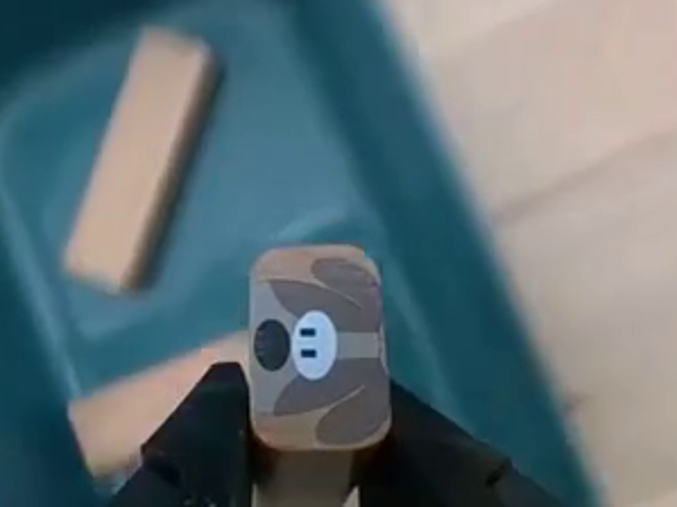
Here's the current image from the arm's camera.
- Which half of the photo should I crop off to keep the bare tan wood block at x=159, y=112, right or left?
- right
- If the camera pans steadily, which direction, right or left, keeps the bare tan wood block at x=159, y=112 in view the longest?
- left
